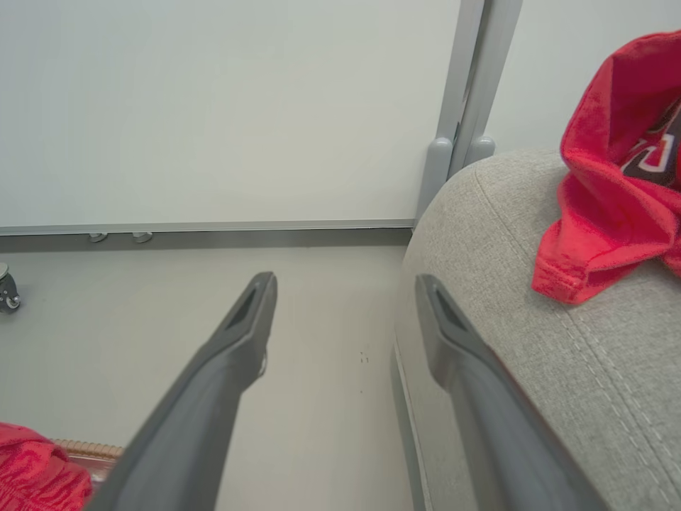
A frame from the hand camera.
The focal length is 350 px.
1. Quick one: the seat seen at <588, 370> nearer the lens than the spot at pixel <255, 143>? Return a boolean.
True
2. Quick one: the spot at pixel <648, 402> nearer the lens than the spot at pixel <125, 430>? Return a boolean.
True
3. Quick one: the spot at pixel <42, 331> nearer the lens than the spot at pixel <569, 255>? Return a boolean.
False
4. Between the spot at pixel <648, 402> and the spot at pixel <135, 106>, what's the distance? Answer in a sentence.
The spot at pixel <135, 106> lies at a distance from the spot at pixel <648, 402> of about 24.7 inches.
5. please estimate depth for the spot at pixel <28, 67>
Answer in a sentence.
From the lens, the spot at pixel <28, 67> is about 17.9 inches away.
